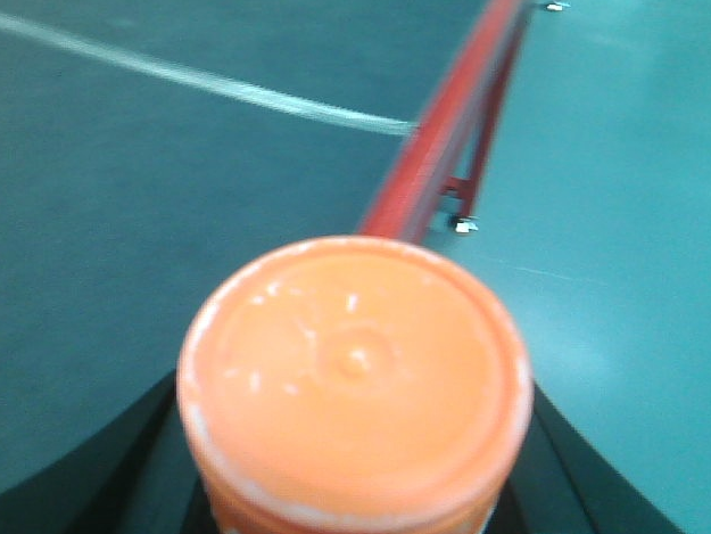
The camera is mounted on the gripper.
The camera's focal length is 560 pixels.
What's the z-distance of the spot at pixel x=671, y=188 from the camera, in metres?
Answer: 1.927 m
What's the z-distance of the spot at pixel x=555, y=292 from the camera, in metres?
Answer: 1.734 m
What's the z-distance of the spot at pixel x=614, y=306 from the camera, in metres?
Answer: 1.627 m
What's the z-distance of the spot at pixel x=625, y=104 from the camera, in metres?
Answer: 2.253 m
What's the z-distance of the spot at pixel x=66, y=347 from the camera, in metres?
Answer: 0.386 m
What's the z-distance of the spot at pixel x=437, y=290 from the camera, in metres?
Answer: 0.095 m
